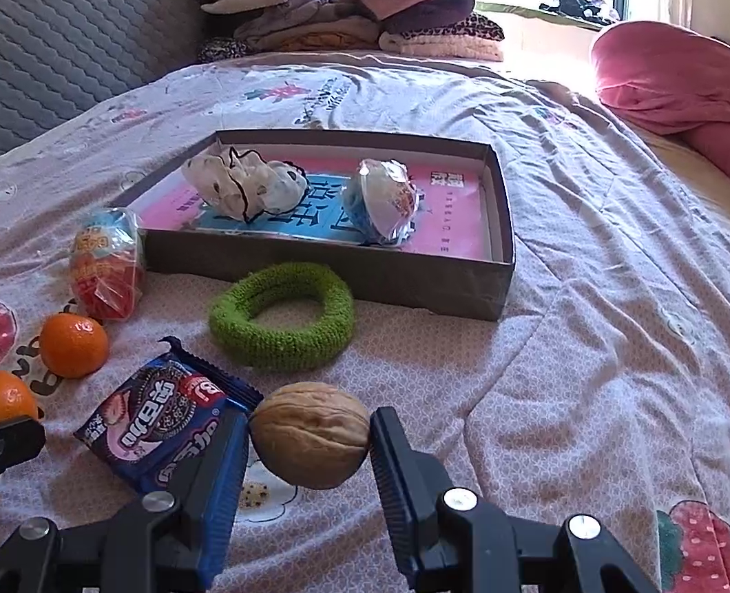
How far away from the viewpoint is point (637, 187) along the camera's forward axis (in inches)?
16.16

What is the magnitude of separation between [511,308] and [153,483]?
0.692 ft

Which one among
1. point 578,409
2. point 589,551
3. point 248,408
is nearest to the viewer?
point 589,551

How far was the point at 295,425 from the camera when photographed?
10.6 cm

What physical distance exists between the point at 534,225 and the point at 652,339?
14.4 centimetres

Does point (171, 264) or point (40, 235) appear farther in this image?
point (40, 235)

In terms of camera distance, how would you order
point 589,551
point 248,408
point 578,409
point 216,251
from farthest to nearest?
point 216,251
point 578,409
point 248,408
point 589,551

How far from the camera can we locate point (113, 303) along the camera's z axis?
0.694 feet

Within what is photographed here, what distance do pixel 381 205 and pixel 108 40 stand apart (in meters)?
1.07

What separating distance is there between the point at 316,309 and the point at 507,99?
0.57m

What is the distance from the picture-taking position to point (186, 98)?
2.185 feet

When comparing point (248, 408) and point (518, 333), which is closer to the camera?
point (248, 408)

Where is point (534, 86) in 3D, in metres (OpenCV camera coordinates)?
(0.354, -0.420, 0.731)

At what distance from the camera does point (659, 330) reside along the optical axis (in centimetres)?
22.2

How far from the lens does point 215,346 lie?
207mm

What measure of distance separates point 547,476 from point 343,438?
10.4 centimetres

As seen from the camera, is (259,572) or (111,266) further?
(111,266)

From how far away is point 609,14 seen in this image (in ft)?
7.18

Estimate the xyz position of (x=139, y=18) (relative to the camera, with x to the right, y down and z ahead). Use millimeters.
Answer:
(-623, -831, 908)

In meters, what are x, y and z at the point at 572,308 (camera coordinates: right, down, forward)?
(0.129, 0.007, 0.239)

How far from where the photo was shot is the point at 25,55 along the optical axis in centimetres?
58.0

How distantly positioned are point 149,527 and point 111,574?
0.045 ft

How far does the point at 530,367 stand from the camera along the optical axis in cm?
20.5
